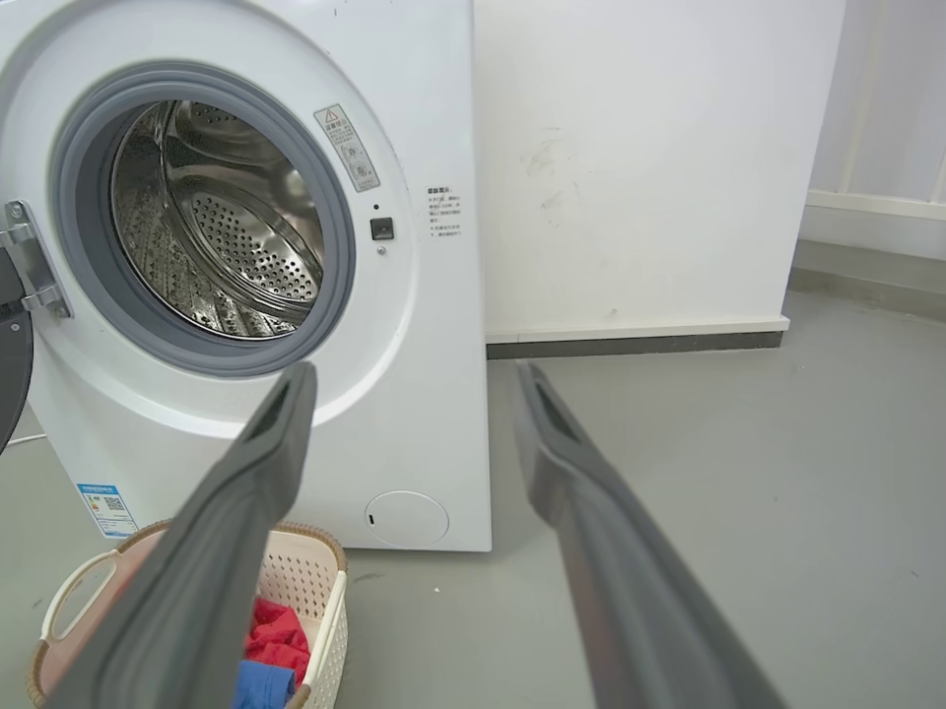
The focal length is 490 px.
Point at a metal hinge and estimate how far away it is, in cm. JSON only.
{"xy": [16, 239], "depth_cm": 53.0}
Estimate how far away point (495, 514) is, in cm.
76.7
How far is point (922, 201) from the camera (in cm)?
118.7
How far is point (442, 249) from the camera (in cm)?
47.3
